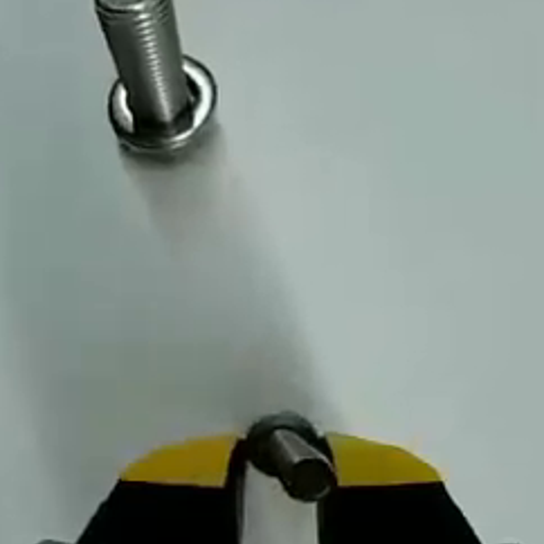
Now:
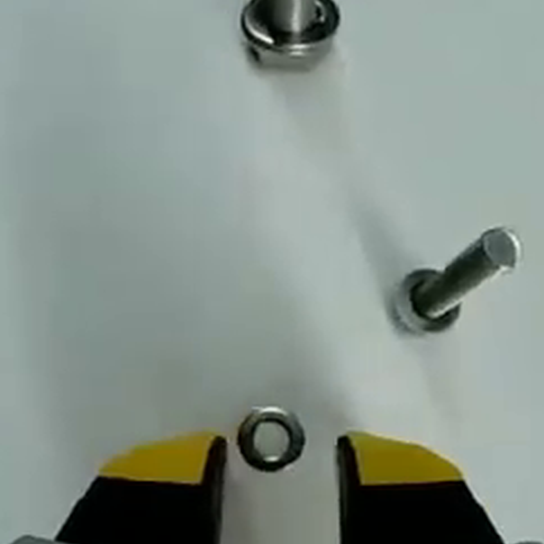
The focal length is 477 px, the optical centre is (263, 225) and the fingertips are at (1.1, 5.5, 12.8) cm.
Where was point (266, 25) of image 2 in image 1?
[132, 114]
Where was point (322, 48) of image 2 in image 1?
[201, 132]
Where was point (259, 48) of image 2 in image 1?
[127, 141]
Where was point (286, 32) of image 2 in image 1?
[156, 122]
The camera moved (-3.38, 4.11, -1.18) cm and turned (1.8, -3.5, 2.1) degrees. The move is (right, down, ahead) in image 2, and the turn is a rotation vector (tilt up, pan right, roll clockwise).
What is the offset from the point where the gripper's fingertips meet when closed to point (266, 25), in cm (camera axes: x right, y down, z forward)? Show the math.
Same point in image 1: (132, 114)
Lens distortion: significant, but it mostly cancels in the depth
Without the rotation = (132, 114) rotated by (-1.8, 3.5, -2.1) degrees = (160, 135)
Disparity in y = 135 − 25 = 110 px
Pixels from centre = 135 − 225 = -90 px
Depth = (focal length × move down − pixels from centre × move ahead) / disparity = (477 × 4.11 − (-90) × (-1.18)) / 110 = (1960.47 − 106.2) / 110 = 1854.27 / 110 = 16.9 cm
Right of the camera ≈ 0.1 cm
Down from the camera ≈ -7.5 cm
From the fingertips = (right, down, depth) − fingertips = (0.1, -7.5, 16.9) − (1.1, 5.5, 12.8) = (-1.0, -13.0, 4.1) cm
Between the fingers? no
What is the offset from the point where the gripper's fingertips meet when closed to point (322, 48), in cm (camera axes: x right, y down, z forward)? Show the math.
Same point in image 1: (201, 132)
Lens distortion: too large to triangulate
Depth ≈ 16.2 cm
Right of the camera ≈ 2.1 cm
Down from the camera ≈ -6.4 cm
From the fingertips = (right, down, depth) − fingertips = (2.1, -6.4, 16.2) − (1.1, 5.5, 12.8) = (1.0, -11.9, 3.4) cm
Between the fingers? no
